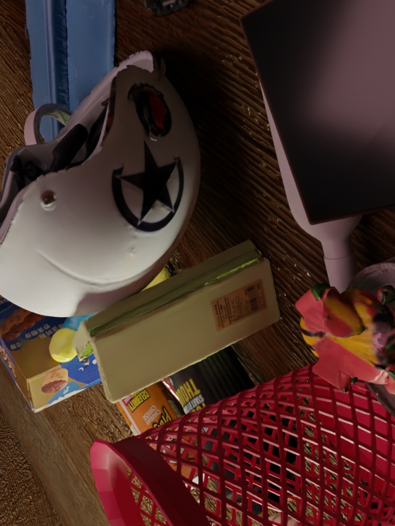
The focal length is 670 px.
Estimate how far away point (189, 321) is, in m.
0.567
